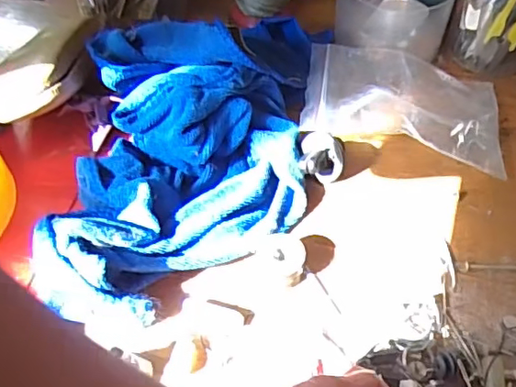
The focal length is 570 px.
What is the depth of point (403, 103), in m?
0.415
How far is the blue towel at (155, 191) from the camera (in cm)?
38.6
